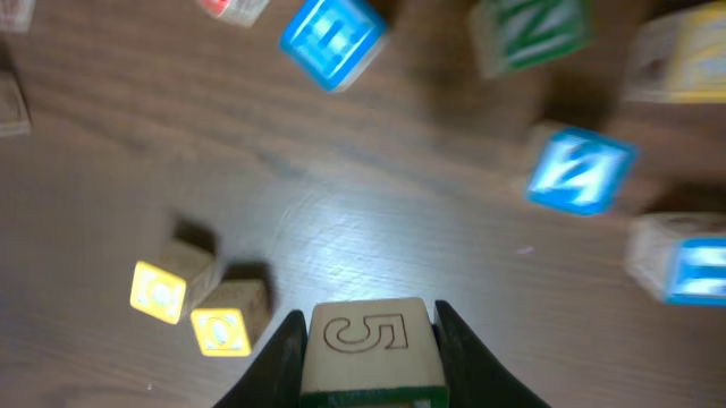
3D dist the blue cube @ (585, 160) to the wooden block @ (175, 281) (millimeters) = 201
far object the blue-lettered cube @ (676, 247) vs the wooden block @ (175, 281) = wooden block
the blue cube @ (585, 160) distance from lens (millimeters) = 141
